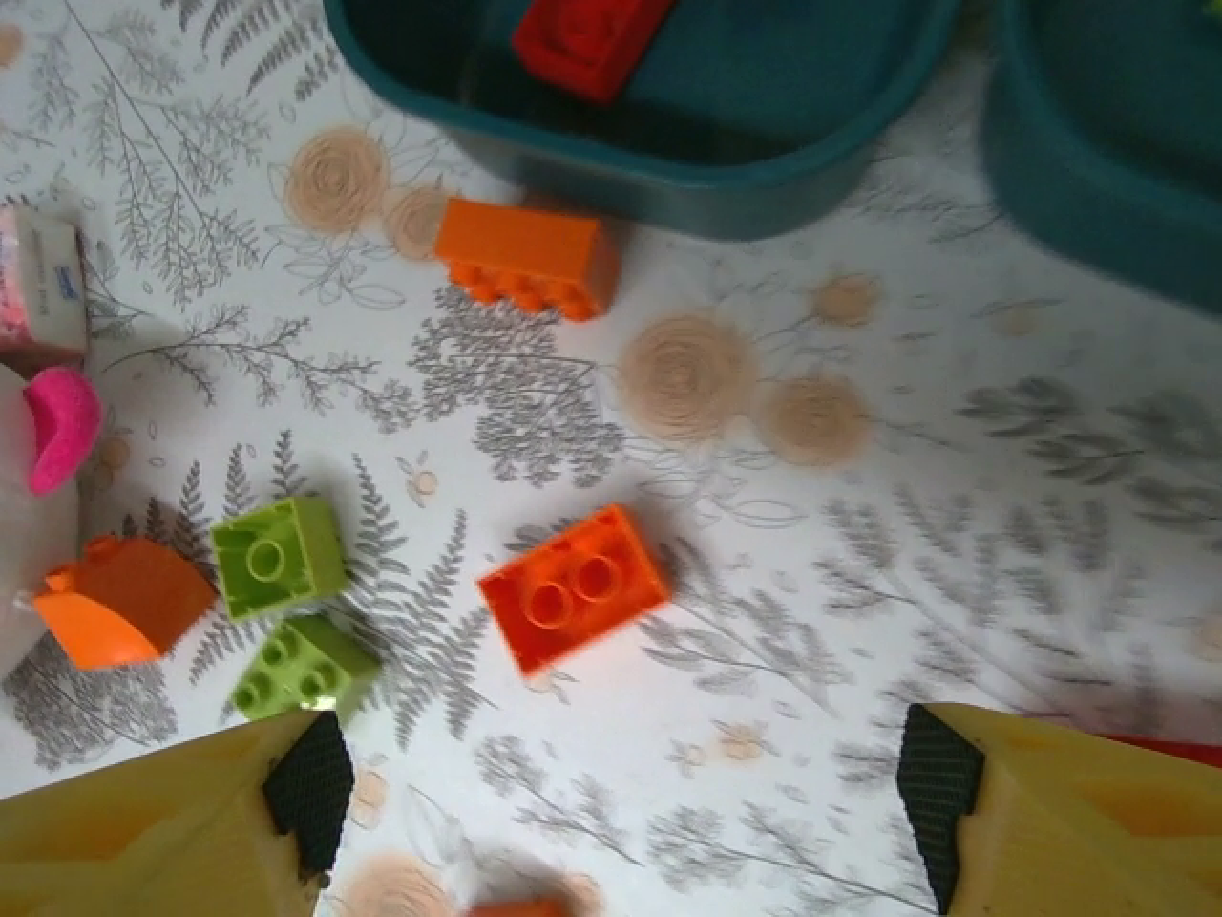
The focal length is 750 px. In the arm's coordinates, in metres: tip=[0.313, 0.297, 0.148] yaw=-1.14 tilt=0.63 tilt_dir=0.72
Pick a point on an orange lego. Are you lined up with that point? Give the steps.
Orange lego: at (575, 589)
Spot straight below the gripper: (712, 645)
Gap right in the image: about -0.036 m
Gap up in the image: about 0.017 m
Image right, in the arm's axes = (cos(yaw), sin(yaw)) = (cos(-1.14), sin(-1.14)) = (0.418, -0.909)
Image up, in the arm's axes = (-sin(yaw), cos(yaw)) = (0.909, 0.418)
Move = gap right * image right + gap up * image up = -0.036 * (0.418, -0.909) + 0.017 * (0.909, 0.418) = (0.000, 0.040) m
Target = tip + move = (0.313, 0.297) + (0.000, 0.040) = (0.313, 0.337) m
Length of the move = sqrt(0.000^2 + 0.040^2) = 0.040 m
Lined up (within 0.02 m)? 0.040 >= 0.02, so no
